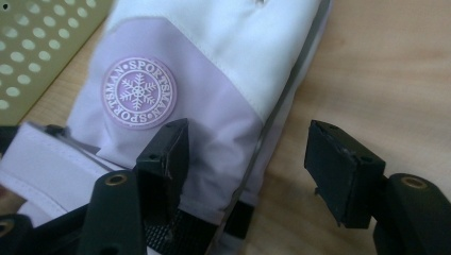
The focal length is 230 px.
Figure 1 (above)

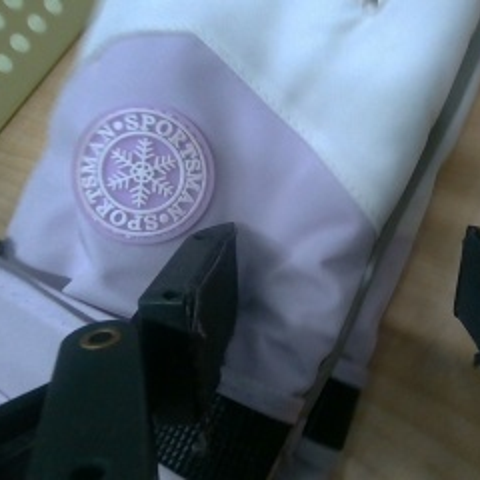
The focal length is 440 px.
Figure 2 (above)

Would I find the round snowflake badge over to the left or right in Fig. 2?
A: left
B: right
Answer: A
